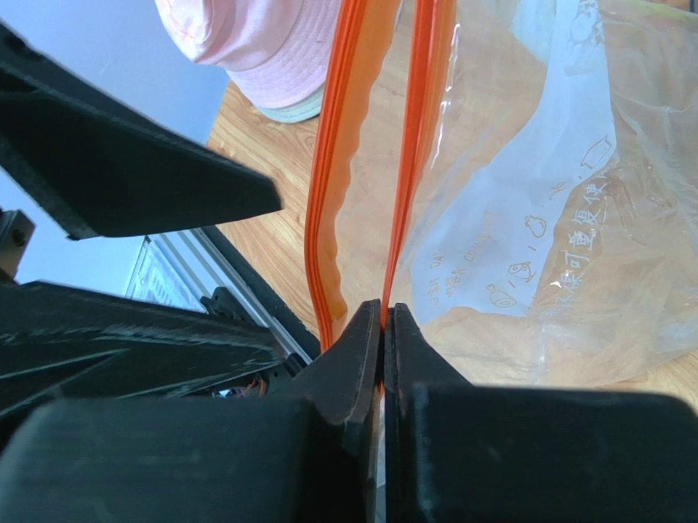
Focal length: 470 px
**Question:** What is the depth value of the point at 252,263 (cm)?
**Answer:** 56.8

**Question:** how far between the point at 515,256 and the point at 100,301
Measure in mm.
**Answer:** 283

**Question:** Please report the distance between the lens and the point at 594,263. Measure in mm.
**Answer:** 299

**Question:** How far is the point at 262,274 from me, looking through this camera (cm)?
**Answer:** 55.5

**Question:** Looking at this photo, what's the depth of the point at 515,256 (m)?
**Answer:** 0.329

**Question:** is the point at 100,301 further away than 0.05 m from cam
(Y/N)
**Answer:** Y

